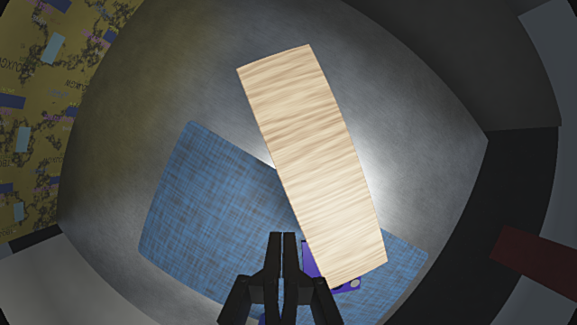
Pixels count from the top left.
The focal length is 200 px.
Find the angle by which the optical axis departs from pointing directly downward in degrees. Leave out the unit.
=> 4
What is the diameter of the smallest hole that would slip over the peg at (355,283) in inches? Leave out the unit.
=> 0.8
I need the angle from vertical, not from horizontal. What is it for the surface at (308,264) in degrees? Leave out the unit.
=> 90
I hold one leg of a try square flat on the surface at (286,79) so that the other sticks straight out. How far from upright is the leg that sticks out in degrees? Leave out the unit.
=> 0
